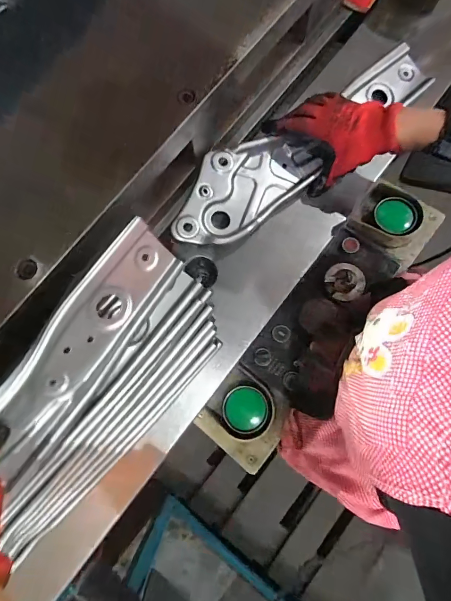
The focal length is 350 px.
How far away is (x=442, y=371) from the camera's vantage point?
219 millimetres

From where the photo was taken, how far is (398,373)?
246mm

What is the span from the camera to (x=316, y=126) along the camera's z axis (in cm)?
42.9

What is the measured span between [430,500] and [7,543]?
15.06 inches

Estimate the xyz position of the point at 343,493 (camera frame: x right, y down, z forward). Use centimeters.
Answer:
(14.2, 23.2, 42.7)

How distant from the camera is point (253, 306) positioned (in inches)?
18.93

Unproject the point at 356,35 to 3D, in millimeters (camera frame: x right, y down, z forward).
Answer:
(205, -413, 534)

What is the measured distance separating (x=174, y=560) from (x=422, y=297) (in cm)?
134.4

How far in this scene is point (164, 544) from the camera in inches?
48.74

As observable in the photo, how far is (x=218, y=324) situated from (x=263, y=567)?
124.8 cm

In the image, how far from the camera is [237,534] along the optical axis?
1.333 m

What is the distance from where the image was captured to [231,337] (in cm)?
48.1

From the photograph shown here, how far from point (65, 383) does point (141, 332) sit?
0.085 metres

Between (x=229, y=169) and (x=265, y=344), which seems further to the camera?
(x=265, y=344)

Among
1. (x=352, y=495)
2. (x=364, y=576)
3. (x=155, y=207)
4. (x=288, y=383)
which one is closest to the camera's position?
(x=352, y=495)

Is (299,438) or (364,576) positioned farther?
(364,576)

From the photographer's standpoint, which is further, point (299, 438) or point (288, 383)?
point (288, 383)

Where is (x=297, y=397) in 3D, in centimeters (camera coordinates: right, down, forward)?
(11.7, 15.6, 57.2)

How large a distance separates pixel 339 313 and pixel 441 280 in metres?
0.342

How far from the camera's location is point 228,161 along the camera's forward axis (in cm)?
46.1

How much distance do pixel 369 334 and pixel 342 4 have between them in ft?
1.807

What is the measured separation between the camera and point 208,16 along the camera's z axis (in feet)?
1.351

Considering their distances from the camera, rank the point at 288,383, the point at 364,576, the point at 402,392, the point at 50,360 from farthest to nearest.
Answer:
the point at 364,576
the point at 288,383
the point at 50,360
the point at 402,392
